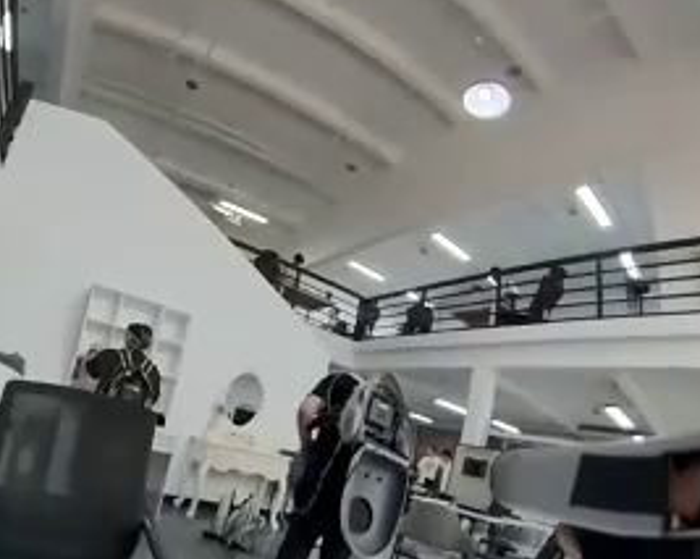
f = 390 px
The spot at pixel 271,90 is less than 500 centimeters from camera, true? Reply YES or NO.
NO.
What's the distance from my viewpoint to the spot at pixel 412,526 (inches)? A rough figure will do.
101 inches.
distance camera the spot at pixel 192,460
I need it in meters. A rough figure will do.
3.53 meters.
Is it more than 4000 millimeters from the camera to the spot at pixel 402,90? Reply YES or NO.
YES.
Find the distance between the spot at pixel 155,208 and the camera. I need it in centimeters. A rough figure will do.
383 centimeters.
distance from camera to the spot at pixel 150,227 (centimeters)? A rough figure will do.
374 centimeters.
